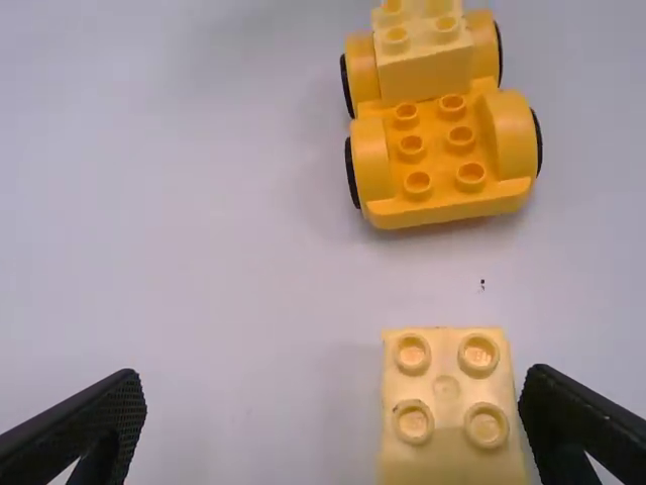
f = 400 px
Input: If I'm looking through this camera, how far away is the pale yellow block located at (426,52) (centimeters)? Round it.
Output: In camera coordinates, the pale yellow block located at (426,52) has a depth of 13 cm.
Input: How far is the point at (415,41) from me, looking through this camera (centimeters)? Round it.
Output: The distance between the lens and the point at (415,41) is 13 cm.
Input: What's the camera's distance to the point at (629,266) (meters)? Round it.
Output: The point at (629,266) appears at a camera distance of 0.12 m.
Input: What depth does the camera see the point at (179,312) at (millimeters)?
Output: The z-distance from the camera to the point at (179,312) is 148 mm.
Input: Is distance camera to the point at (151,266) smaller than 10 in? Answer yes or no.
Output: yes
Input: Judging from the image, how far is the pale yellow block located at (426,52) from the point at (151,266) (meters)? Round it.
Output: The pale yellow block located at (426,52) and the point at (151,266) sit about 0.13 m from each other.
